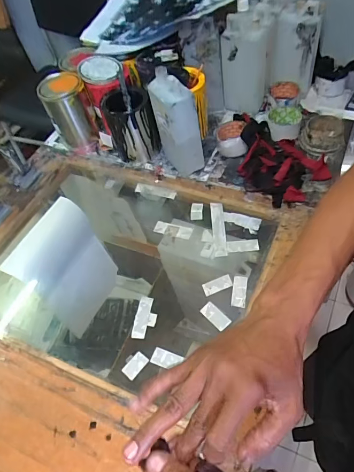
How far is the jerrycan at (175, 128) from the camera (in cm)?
76.6
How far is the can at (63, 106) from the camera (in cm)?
89.4
